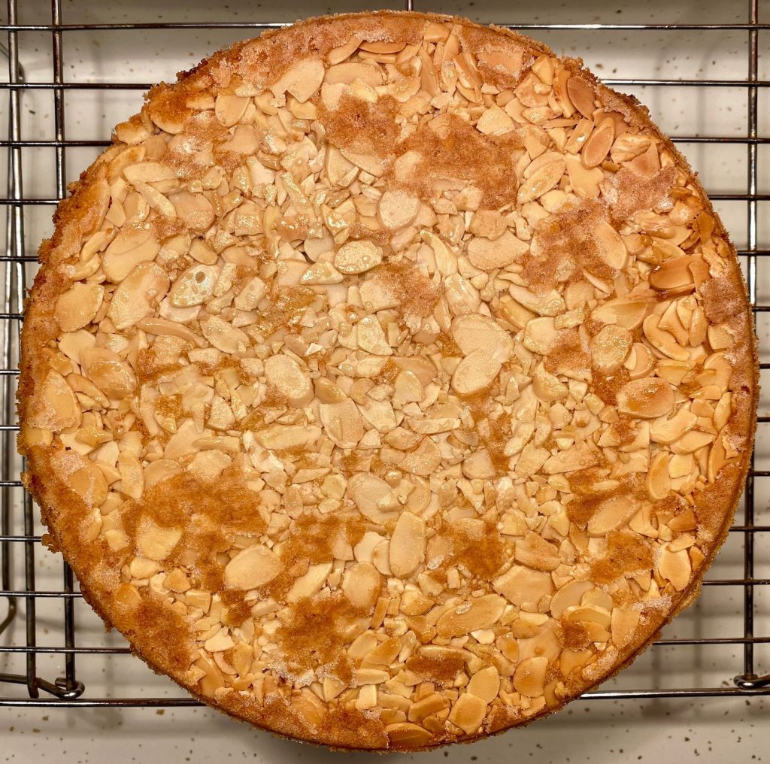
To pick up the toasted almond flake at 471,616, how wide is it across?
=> 0.9 centimeters.
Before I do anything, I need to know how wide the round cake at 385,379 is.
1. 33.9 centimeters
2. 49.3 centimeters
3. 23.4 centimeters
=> 3
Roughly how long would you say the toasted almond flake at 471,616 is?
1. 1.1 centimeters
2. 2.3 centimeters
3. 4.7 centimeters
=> 2
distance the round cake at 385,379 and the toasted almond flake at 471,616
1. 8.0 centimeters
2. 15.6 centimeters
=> 1
